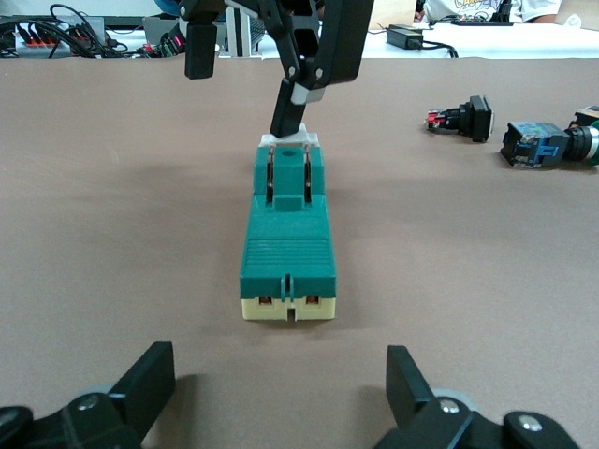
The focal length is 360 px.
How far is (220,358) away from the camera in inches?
6.10

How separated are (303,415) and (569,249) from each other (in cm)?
19.2

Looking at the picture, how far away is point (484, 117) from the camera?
13.63 inches

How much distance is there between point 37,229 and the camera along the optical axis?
22.9 centimetres

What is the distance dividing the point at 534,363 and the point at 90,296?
21.1 centimetres

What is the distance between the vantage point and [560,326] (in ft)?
0.56

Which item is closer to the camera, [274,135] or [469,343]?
[469,343]

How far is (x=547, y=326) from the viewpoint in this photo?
0.559ft

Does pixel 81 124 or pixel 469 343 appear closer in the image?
pixel 469 343

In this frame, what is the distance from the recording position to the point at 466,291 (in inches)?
7.45

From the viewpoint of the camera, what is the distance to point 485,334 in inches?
6.56

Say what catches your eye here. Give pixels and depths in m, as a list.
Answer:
- load switch (287, 238): 0.176 m

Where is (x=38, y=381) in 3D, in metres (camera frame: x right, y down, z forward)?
(-0.107, 0.062, 0.145)

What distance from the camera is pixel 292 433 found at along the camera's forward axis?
5.12 inches

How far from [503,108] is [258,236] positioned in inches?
16.28

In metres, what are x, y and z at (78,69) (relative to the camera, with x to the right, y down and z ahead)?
(-0.371, -0.263, 0.594)

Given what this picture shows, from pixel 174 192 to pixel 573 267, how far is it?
0.26m

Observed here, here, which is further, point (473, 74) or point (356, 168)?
point (473, 74)
